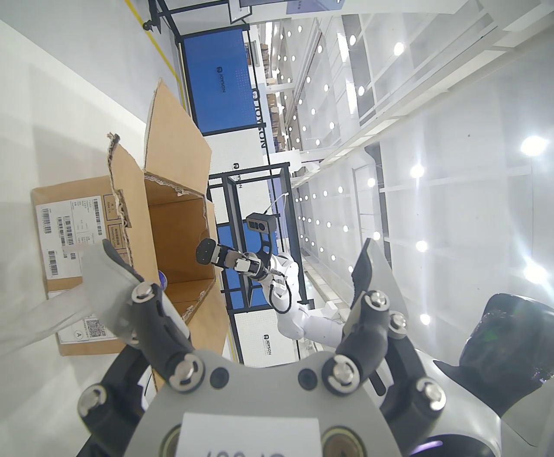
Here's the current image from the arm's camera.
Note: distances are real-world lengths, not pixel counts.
**Question:** How far apart, point to point, are the spot at (291, 262) and the spot at (290, 17)? Roughly is fine.
**Answer:** 406 cm

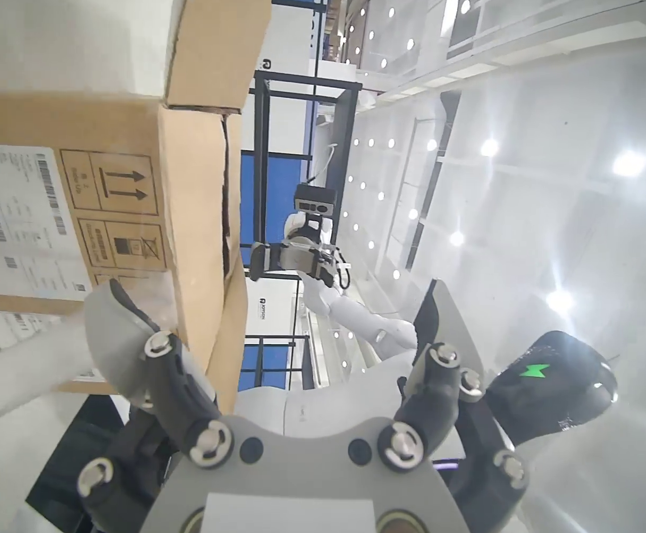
**Question:** How far apart, point to point, are the spot at (560, 80) and the spot at (170, 347)? Roughly is fine.
**Answer:** 550 cm

